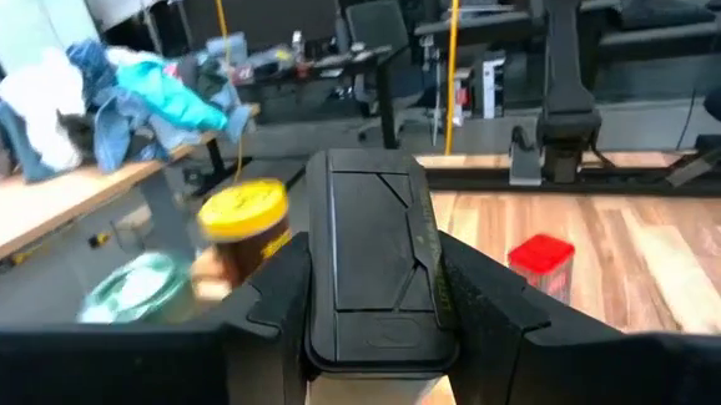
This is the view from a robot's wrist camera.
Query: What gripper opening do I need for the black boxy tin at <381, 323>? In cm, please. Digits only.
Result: 2.8
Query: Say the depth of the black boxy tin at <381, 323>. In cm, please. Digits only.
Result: 8.1
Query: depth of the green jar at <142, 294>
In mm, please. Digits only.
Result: 170
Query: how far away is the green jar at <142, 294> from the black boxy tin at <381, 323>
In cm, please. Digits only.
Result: 12.8
